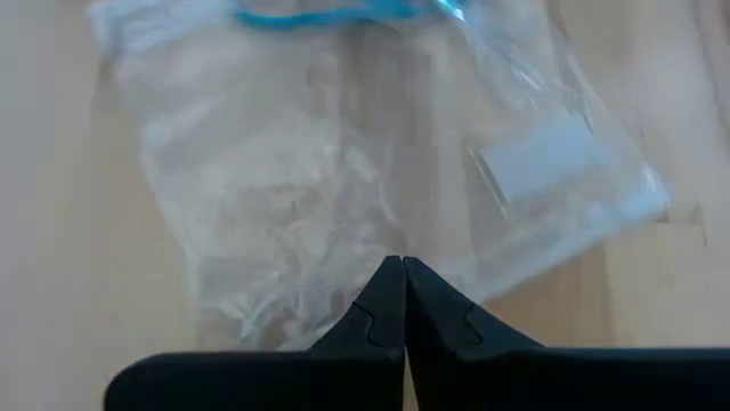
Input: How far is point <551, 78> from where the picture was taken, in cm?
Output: 15
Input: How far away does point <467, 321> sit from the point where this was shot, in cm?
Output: 7
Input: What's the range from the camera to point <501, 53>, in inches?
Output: 6
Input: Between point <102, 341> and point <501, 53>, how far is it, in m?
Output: 0.18
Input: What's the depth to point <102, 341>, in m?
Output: 0.11
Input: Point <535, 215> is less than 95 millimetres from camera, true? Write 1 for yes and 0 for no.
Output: 0
